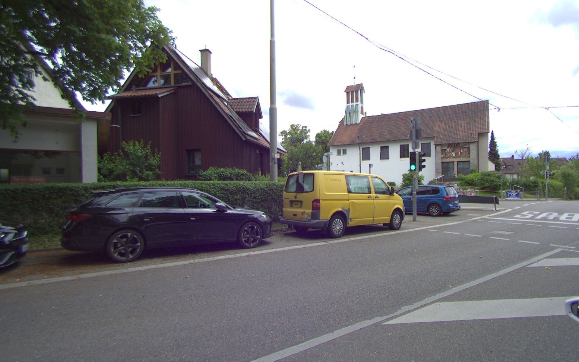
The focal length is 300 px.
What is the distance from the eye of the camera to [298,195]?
8.80m

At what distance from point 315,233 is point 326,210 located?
0.96m

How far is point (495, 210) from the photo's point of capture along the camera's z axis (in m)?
16.7

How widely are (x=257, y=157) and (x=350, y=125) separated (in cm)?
4224

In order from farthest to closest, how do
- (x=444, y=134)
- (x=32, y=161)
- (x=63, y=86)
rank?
(x=444, y=134)
(x=32, y=161)
(x=63, y=86)

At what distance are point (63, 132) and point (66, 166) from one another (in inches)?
196

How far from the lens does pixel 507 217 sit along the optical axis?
13336mm

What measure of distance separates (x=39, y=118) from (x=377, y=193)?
12.6 meters

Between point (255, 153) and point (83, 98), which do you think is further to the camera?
point (255, 153)

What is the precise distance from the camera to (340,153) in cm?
5525

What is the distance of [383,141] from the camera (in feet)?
167

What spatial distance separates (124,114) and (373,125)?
4588 cm

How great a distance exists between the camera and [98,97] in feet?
23.7

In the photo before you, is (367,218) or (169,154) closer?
(367,218)

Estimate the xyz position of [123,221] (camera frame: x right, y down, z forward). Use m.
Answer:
(-3.31, 0.73, 5.86)

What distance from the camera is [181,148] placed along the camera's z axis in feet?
53.5

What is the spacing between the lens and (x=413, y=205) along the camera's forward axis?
1632cm

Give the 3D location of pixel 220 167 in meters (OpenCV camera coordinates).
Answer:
(-3.50, -0.73, 14.59)

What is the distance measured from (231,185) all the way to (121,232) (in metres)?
4.30

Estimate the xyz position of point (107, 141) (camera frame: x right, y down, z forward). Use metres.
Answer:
(-10.65, -2.33, 17.18)

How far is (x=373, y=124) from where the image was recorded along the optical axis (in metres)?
54.4

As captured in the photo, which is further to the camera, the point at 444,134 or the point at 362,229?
the point at 444,134

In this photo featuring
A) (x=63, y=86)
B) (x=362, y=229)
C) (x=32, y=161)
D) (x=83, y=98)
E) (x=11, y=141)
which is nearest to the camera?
(x=63, y=86)
